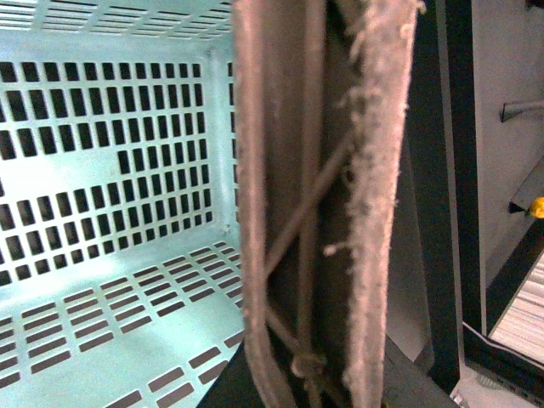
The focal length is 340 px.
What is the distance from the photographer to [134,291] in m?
0.317

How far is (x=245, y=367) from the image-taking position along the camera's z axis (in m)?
0.062

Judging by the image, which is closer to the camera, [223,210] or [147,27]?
[147,27]

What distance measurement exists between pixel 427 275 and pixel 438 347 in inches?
9.41

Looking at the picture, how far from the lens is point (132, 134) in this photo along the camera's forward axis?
306mm

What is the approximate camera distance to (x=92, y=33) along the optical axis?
24.4 cm

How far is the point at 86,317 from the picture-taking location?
291 millimetres

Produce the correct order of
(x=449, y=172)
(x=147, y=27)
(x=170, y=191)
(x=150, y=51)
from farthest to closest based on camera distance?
(x=449, y=172), (x=170, y=191), (x=150, y=51), (x=147, y=27)

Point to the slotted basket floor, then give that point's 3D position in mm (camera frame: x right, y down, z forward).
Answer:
(127, 316), at (-124, 94, 292)

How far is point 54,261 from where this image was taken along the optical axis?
289mm

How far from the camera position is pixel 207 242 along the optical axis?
0.376 meters

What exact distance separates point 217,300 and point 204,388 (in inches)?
3.30

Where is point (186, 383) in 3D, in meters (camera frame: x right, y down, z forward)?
(-0.059, 0.122, 0.235)

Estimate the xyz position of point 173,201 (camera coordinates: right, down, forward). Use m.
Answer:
(-0.100, -0.006, 0.347)

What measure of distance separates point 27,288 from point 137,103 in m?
0.183

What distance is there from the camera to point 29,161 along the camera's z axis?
0.262 metres

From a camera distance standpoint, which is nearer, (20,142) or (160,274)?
(20,142)

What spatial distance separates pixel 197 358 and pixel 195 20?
0.799 feet
